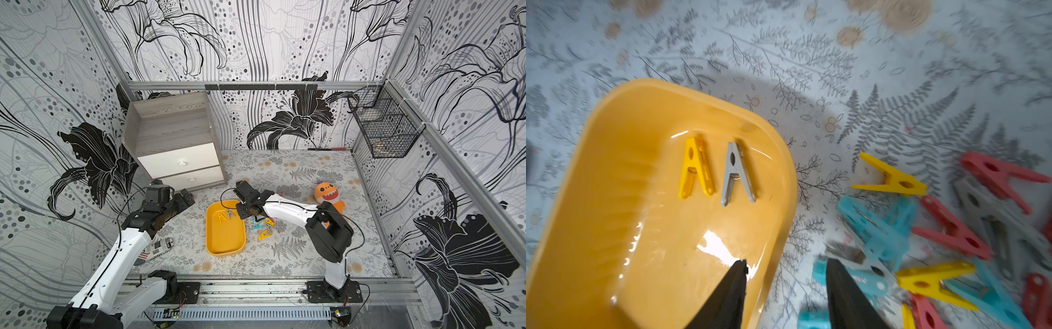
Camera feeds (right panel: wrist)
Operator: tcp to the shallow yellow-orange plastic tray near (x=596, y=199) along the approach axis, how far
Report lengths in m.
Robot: Approximately 0.063 m.
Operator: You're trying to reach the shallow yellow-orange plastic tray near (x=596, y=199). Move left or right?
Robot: Should be left.
